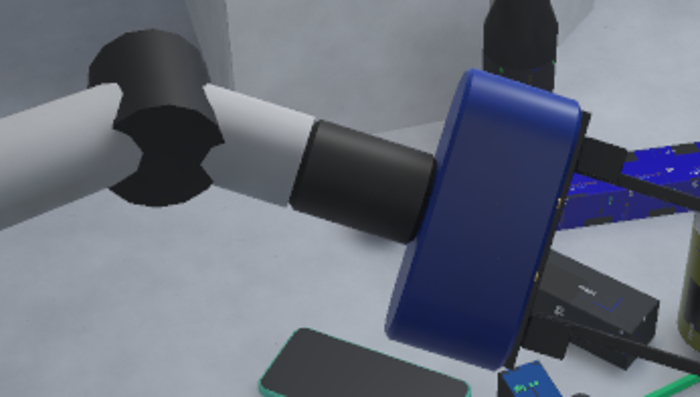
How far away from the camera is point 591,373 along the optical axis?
0.97 m

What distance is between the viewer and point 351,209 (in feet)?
1.97

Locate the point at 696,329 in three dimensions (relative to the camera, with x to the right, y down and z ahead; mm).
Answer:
(251, 94, 968)

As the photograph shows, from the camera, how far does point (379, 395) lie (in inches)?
37.52

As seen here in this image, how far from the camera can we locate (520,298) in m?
0.59

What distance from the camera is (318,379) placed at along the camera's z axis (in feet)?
3.17

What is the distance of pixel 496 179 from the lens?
0.59 meters

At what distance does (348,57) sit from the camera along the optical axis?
113.8 centimetres

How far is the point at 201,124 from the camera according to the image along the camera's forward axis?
0.58 m

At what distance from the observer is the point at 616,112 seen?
1.21 m
